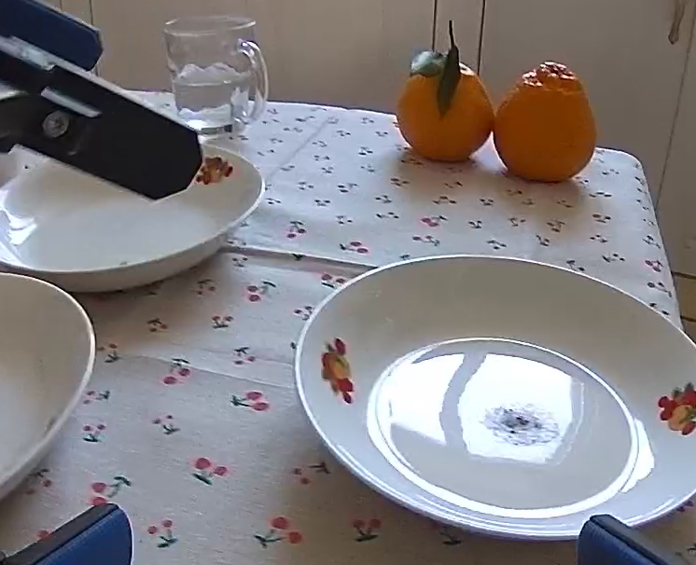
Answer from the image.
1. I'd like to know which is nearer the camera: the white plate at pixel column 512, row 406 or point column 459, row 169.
white plate at pixel column 512, row 406
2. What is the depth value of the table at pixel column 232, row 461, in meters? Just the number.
0.266
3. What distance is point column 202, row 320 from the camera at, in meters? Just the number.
0.352
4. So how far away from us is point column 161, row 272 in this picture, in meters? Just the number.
0.358
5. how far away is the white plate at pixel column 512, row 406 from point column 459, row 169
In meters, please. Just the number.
0.286
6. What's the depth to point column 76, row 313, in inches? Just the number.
11.6
